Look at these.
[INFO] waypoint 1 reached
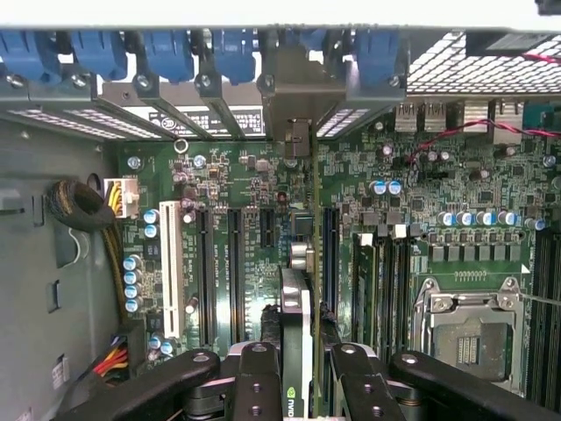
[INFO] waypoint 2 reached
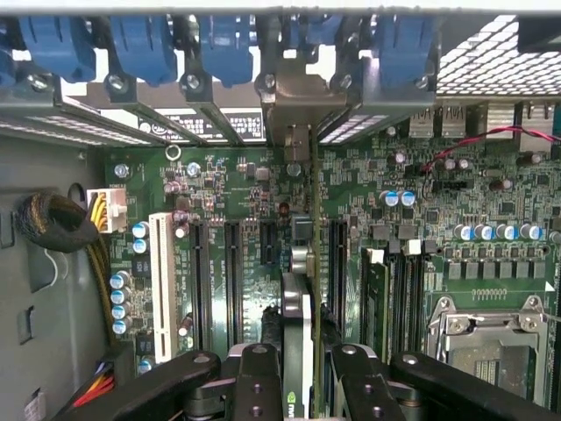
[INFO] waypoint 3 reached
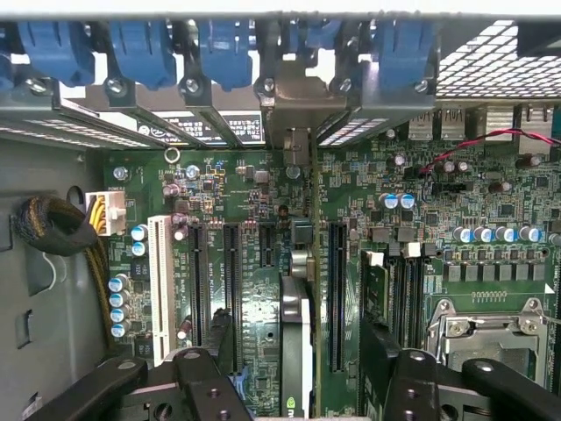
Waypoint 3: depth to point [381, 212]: 0.205 m.
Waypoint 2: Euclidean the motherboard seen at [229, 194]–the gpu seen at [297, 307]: 0.092 m.
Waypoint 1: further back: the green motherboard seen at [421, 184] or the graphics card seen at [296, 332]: The green motherboard.
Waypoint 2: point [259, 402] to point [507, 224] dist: 0.196 m.
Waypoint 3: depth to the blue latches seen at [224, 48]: 0.076 m.
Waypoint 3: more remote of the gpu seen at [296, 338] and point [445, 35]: The gpu seen at [296, 338].
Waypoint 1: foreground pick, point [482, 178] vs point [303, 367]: Point [303, 367].
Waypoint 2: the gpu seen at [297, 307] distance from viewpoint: 0.132 m.
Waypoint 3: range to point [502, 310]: 0.211 m.
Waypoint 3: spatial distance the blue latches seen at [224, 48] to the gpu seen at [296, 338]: 0.107 m.
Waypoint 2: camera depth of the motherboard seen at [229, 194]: 0.202 m.
